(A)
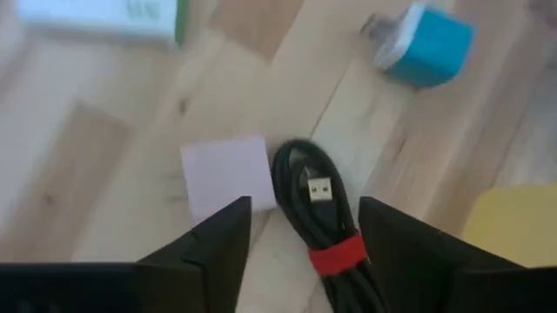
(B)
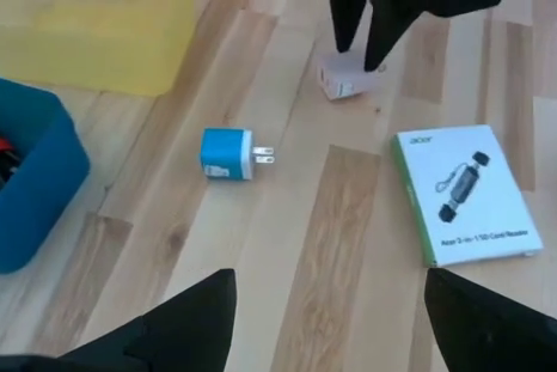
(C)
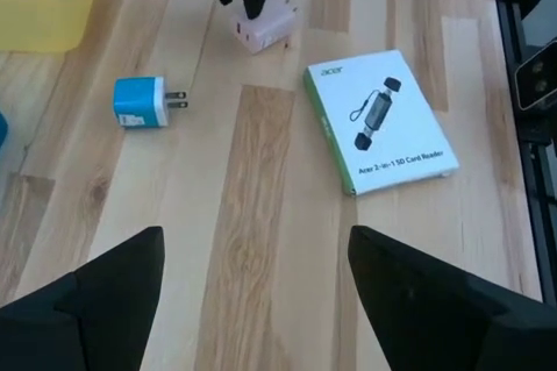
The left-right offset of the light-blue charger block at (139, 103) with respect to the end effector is 7.7 cm left.
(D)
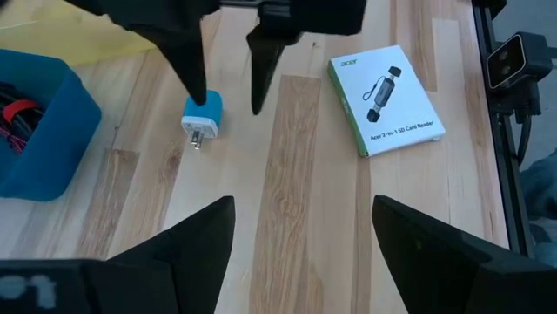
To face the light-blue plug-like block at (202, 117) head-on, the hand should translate 8.6 cm left and 0.1 cm up.
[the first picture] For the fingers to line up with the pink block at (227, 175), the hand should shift 3.6 cm left.
